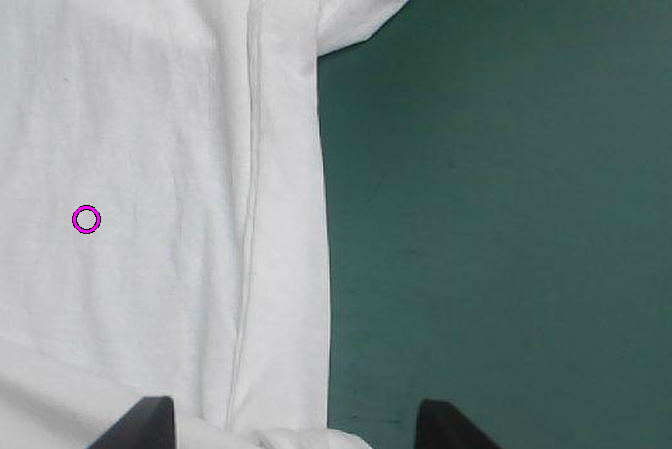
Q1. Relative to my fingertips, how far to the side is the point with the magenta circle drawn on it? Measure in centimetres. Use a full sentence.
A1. Taken left-right from the claw, the point with the magenta circle drawn on it is located 11.1 cm to the left.

